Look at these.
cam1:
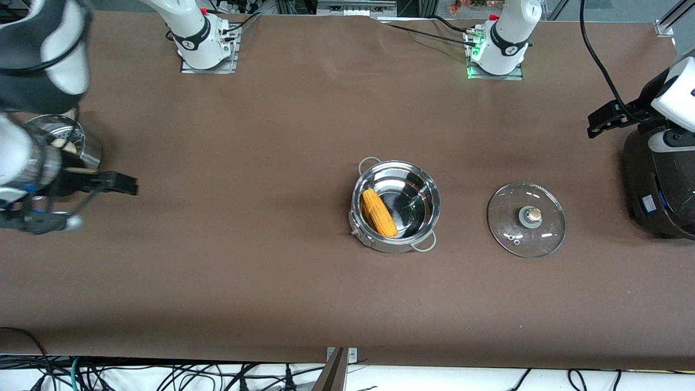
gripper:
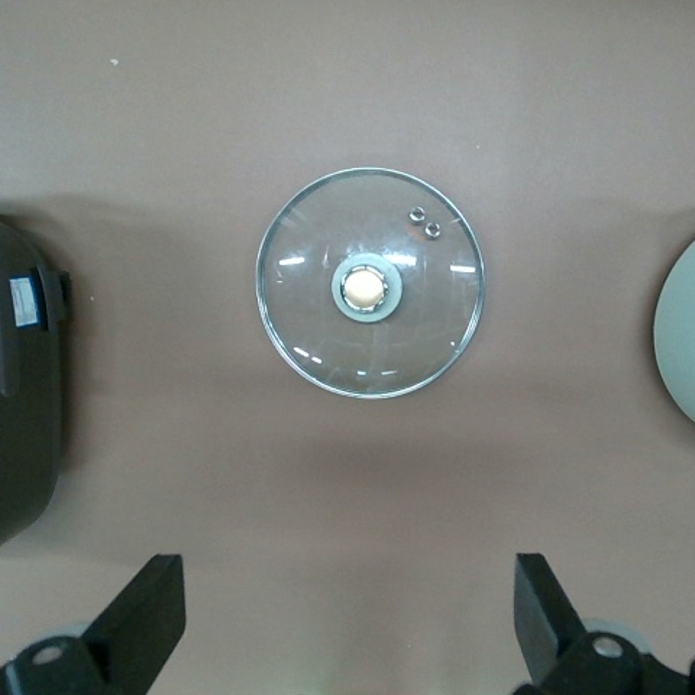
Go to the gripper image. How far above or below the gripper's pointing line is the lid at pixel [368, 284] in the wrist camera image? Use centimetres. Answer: 9.6cm up
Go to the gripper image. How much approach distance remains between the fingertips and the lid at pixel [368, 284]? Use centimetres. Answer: 42.2cm
